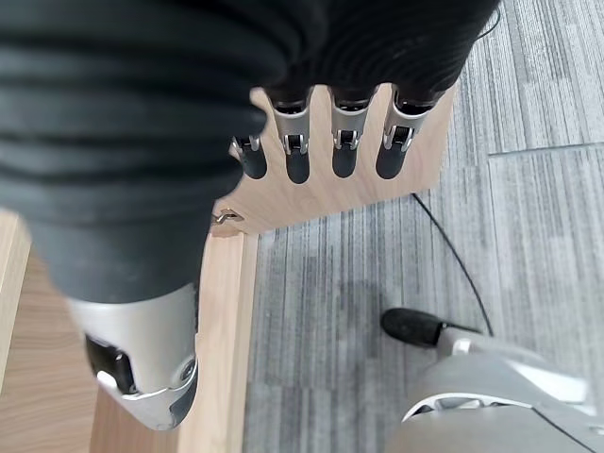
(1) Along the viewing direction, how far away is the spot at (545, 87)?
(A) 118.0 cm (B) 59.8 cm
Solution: (B) 59.8 cm
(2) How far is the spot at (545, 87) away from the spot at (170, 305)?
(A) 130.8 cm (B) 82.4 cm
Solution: (B) 82.4 cm
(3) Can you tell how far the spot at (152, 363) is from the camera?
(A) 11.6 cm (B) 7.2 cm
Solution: (B) 7.2 cm
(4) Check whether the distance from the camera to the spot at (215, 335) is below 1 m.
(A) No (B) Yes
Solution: (B) Yes
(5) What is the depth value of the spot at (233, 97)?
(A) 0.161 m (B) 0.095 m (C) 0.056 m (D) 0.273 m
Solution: (C) 0.056 m
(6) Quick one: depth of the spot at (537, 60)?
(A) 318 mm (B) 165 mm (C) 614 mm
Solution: (C) 614 mm
